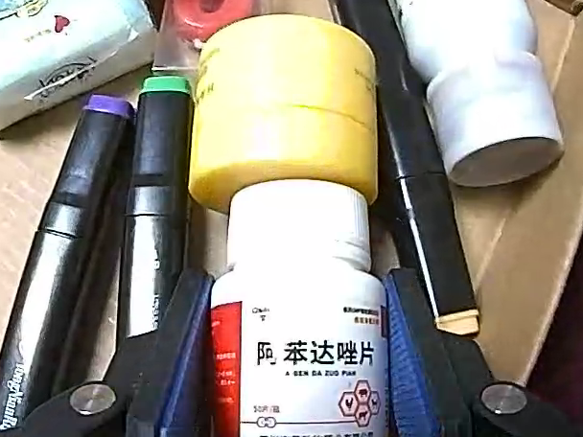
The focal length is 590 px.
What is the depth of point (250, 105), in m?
0.112
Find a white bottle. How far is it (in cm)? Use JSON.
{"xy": [299, 322], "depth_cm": 9.5}
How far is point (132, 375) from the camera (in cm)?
8.3
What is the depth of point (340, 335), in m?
0.096
